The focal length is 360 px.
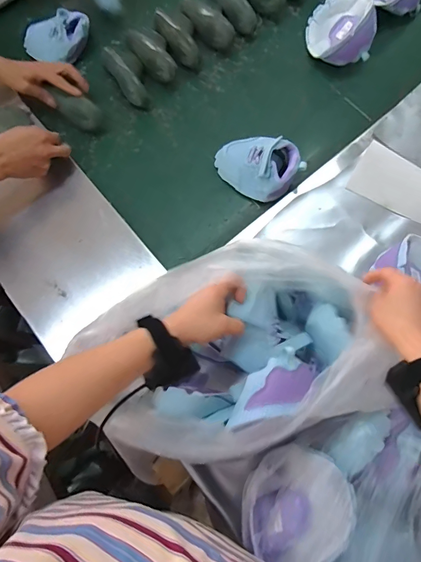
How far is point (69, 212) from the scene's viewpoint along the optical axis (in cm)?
68.3

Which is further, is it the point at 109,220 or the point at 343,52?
the point at 343,52

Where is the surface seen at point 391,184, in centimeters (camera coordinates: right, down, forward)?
(33.6, -17.9, 66.2)

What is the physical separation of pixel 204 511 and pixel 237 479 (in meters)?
0.065

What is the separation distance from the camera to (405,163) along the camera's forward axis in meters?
0.649

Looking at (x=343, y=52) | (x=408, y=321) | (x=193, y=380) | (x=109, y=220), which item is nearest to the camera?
(x=408, y=321)

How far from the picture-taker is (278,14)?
0.827 metres

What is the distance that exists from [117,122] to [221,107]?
0.732ft

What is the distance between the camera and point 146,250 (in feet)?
2.147

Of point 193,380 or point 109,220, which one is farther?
point 109,220

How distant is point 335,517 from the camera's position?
390 millimetres

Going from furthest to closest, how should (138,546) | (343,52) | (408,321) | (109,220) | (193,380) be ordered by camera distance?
(343,52) > (109,220) > (193,380) > (408,321) > (138,546)

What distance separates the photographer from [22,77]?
706 mm

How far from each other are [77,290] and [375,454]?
20.42 inches

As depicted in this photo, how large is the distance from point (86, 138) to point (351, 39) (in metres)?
0.575

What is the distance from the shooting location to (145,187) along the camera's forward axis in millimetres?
721

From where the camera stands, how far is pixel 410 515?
0.368 meters

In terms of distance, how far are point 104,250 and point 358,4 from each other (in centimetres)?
72.6

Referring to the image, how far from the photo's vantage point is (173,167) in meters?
0.733

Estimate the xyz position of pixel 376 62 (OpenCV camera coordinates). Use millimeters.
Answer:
(361, -475, 777)

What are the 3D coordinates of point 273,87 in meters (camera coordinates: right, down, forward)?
(0.137, -0.417, 0.771)

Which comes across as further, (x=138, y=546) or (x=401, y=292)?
(x=401, y=292)

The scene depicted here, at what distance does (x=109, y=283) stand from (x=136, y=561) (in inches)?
18.69
